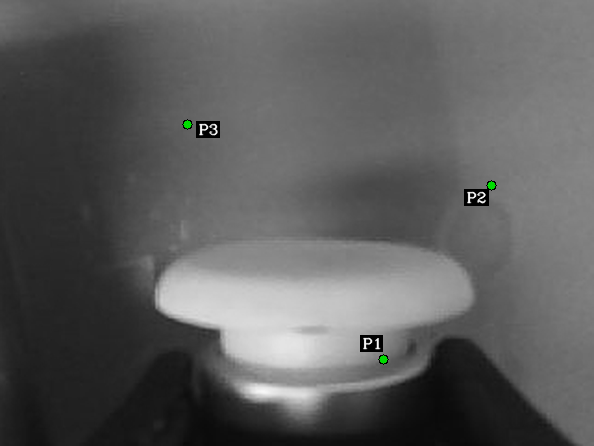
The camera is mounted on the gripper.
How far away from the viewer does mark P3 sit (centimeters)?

15.8 centimetres.

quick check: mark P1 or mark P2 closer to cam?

Mark P1.

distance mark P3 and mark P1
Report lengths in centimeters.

6.9 centimetres.

